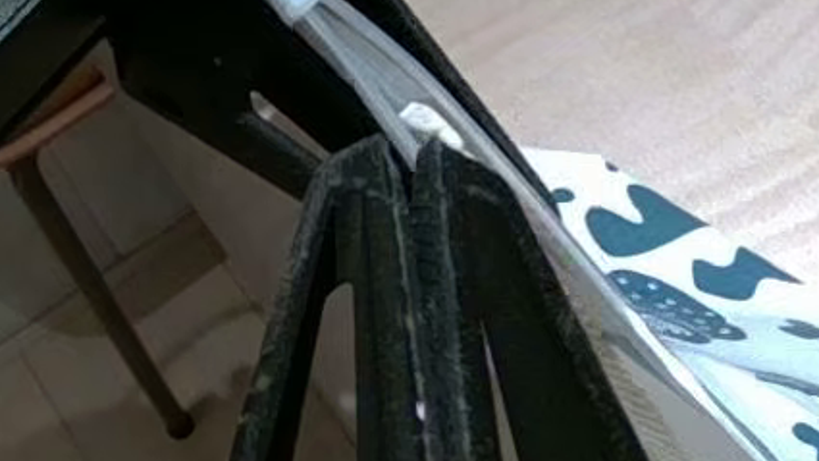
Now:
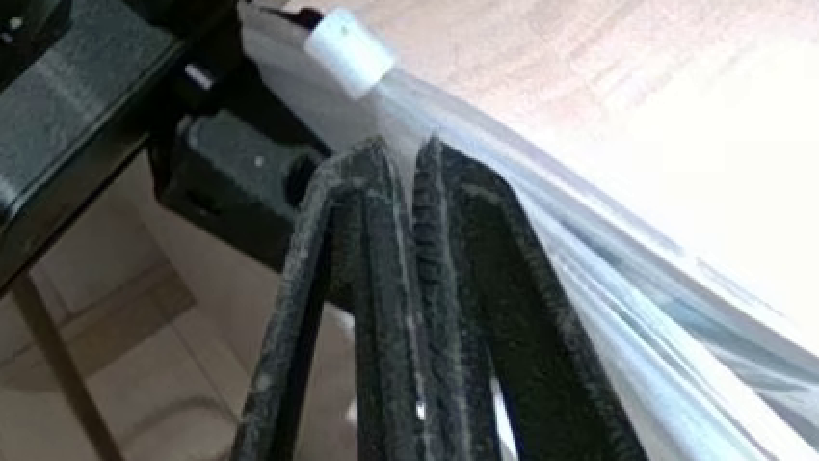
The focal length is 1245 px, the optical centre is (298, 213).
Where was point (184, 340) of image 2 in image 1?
[233, 276]
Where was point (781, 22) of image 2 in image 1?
out of view
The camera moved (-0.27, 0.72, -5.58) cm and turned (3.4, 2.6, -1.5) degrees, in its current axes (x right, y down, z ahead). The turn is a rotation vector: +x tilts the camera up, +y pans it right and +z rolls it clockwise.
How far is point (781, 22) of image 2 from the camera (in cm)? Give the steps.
Same point in image 1: out of view, so can't triangulate
Depth by eye ~ 39.4 cm
